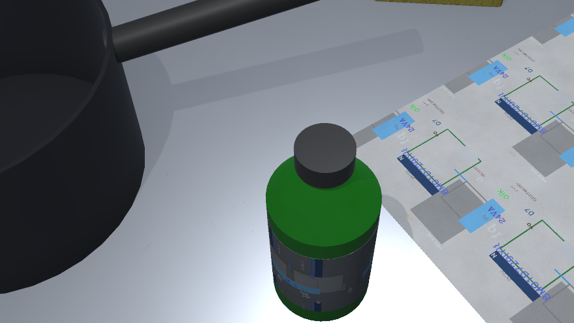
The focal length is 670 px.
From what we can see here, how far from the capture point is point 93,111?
0.379 m

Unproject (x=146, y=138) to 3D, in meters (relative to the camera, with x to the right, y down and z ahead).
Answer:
(-0.105, -0.017, 0.501)

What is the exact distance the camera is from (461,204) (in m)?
0.460

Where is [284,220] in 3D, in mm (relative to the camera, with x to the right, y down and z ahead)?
(-1, 30, 340)

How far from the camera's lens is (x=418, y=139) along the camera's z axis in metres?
0.493

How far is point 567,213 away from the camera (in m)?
0.453

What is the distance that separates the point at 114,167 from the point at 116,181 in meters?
0.013

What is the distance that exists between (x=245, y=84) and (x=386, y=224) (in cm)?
16.3

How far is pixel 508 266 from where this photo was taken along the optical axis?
431mm

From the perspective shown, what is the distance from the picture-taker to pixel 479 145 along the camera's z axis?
48.9 cm

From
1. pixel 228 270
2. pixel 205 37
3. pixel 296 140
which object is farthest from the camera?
pixel 205 37

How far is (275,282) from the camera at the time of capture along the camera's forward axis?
1.352 feet

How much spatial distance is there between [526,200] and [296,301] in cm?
17.9

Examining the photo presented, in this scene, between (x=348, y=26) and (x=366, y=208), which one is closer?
(x=366, y=208)

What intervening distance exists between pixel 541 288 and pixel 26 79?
0.411 m

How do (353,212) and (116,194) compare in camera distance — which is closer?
(353,212)

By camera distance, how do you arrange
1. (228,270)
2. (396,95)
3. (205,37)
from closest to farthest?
(228,270) < (396,95) < (205,37)

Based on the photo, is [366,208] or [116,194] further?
[116,194]

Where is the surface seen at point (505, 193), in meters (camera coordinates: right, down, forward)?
(0.151, 0.022, 0.464)

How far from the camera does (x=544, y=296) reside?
0.418 metres

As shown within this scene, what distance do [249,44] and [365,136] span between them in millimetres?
133

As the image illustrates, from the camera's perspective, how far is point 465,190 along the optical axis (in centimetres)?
46.6

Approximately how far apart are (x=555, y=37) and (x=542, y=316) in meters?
0.250
